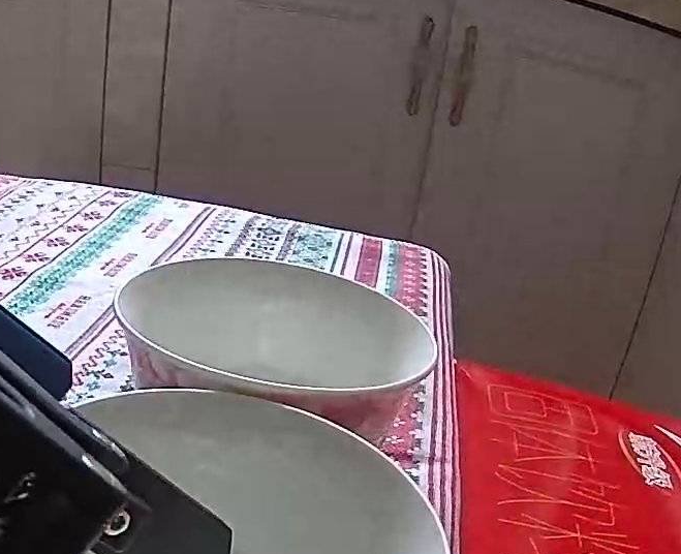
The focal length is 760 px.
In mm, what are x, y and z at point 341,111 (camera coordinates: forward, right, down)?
(1100, 7, -241)

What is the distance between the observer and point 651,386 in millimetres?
1088

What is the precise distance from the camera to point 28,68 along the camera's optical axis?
3.549ft

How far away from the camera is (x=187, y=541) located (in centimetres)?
13.1

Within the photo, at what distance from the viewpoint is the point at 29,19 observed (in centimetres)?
105.4

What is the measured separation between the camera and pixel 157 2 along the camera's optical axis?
3.436ft

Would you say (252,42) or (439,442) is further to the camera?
(252,42)

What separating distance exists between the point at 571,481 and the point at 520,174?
842mm

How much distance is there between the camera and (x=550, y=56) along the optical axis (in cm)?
105.2

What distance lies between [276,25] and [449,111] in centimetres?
26.7

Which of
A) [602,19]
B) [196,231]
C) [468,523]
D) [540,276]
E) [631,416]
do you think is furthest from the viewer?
[540,276]

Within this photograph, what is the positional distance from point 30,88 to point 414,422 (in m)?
0.980

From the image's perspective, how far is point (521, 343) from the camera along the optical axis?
1.207 meters

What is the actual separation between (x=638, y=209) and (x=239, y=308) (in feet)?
3.138

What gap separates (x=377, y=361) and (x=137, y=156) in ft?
3.033

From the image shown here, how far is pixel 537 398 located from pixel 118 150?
0.891 metres

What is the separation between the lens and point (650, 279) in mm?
1156

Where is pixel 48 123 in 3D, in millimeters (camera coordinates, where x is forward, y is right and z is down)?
(1115, -433, -252)

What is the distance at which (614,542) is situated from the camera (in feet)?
0.951

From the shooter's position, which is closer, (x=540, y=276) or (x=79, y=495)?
(x=79, y=495)

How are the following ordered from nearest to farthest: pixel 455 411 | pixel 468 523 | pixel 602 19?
pixel 468 523 → pixel 455 411 → pixel 602 19

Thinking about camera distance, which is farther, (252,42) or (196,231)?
(252,42)

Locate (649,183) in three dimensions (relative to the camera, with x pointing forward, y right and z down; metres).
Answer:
(1.102, 0.467, -0.161)
